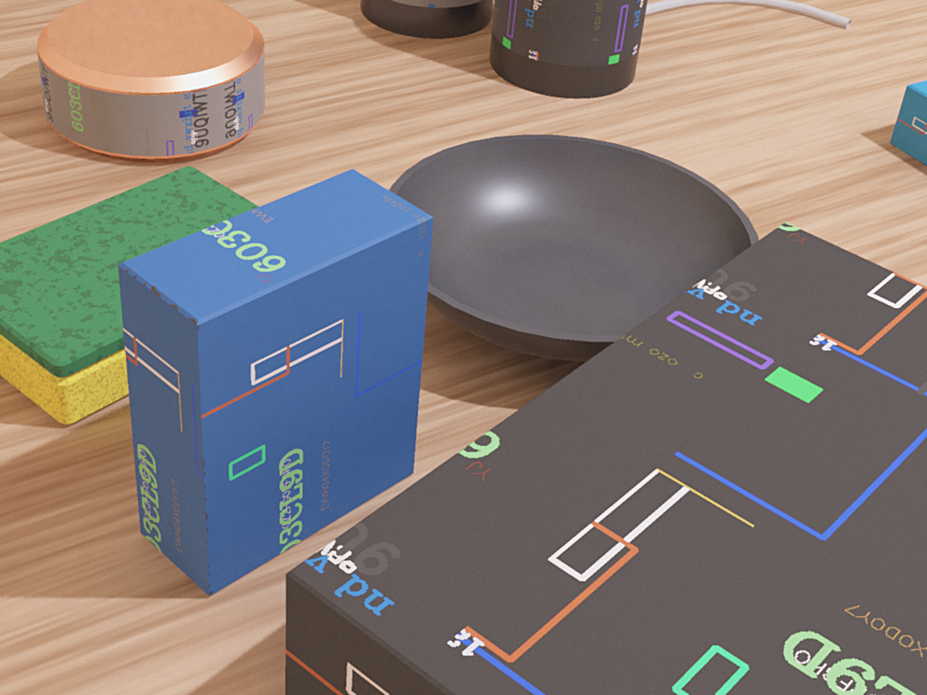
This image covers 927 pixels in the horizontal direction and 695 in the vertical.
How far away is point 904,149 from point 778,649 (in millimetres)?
347

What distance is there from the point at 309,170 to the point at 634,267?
0.131 m

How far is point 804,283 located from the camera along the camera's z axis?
392 millimetres

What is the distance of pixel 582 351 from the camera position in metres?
0.413

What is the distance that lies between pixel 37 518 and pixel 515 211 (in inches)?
8.12

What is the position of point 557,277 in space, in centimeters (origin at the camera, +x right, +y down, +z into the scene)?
(3.2, -2.4, 47.7)

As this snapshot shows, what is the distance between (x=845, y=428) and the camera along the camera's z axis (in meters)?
0.342

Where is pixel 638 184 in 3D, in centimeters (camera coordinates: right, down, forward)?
(6.3, -5.8, 50.0)

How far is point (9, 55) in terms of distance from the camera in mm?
584

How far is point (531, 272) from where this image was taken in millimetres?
478

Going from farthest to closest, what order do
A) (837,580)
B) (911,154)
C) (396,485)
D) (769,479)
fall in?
(911,154), (396,485), (769,479), (837,580)

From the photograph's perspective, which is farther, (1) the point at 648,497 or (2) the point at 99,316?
(2) the point at 99,316

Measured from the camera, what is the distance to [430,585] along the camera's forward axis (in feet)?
0.951

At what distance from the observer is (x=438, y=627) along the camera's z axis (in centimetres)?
28.1

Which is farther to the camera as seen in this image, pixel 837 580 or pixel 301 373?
pixel 301 373

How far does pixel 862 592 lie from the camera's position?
0.298m

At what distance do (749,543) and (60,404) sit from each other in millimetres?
200
